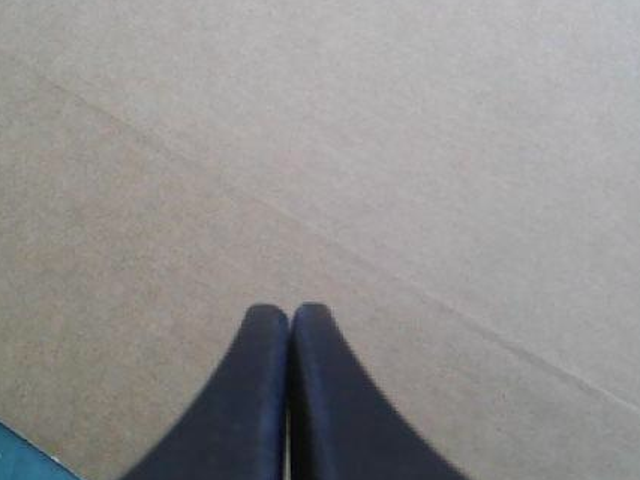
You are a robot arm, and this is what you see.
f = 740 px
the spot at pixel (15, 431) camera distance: 24 cm
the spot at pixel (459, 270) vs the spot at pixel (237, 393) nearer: the spot at pixel (237, 393)
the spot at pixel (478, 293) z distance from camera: 28 cm
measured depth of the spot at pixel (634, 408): 27 cm
